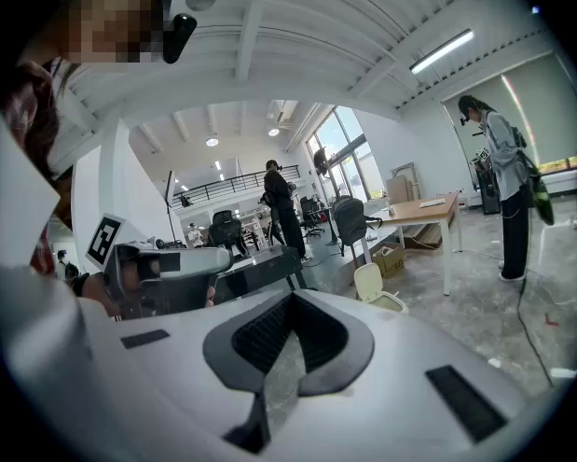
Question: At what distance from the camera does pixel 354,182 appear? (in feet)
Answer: 16.9 feet

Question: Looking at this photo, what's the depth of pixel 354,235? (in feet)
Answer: 4.2 feet

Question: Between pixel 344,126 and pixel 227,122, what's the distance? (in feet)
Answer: 16.6 feet

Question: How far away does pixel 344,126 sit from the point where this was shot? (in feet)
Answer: 14.4 feet

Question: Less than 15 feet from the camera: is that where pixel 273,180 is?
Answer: Yep

